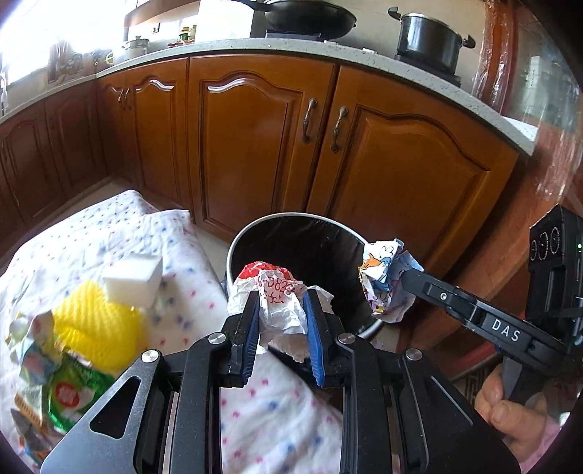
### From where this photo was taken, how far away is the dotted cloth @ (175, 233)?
28.9 cm

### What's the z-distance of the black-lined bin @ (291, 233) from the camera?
32.8 cm

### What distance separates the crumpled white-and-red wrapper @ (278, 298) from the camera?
11.4 cm

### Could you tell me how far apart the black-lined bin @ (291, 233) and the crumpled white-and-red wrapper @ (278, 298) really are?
21.8 cm

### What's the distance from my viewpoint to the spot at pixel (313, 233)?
33.1 cm

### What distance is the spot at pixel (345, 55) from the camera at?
31.1 cm

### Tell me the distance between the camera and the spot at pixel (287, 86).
42.3 cm

